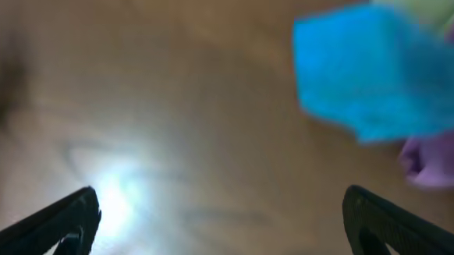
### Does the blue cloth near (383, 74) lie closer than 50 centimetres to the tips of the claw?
Yes.

